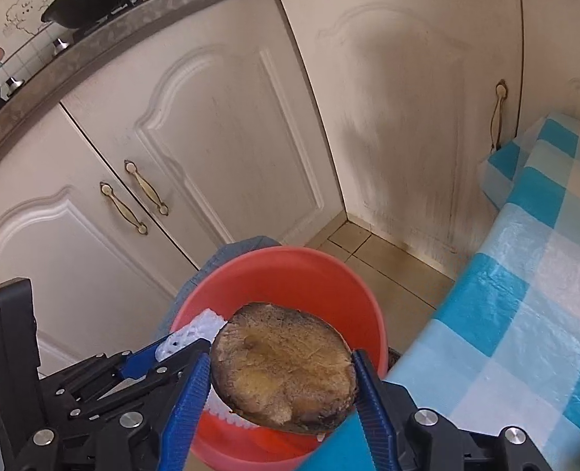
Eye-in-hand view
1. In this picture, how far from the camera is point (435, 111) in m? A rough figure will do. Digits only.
0.44
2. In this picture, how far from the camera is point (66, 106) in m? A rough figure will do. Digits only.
0.35
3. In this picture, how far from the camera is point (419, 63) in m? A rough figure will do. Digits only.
0.39
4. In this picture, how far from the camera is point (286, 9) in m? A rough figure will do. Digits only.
0.48
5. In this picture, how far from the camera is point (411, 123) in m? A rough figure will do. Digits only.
0.49
